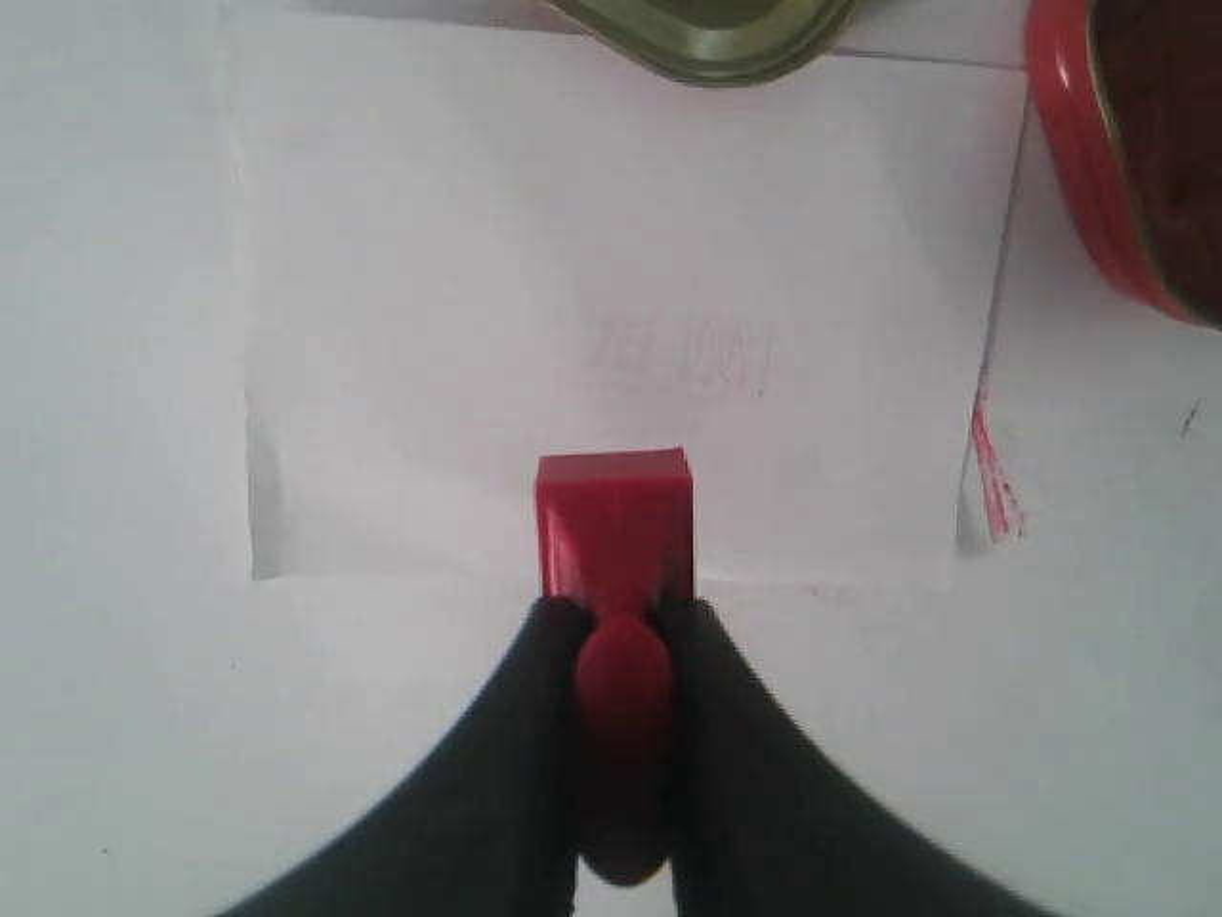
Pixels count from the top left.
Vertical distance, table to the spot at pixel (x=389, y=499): 0 centimetres.
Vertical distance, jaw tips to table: 7 centimetres.
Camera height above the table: 18 centimetres.
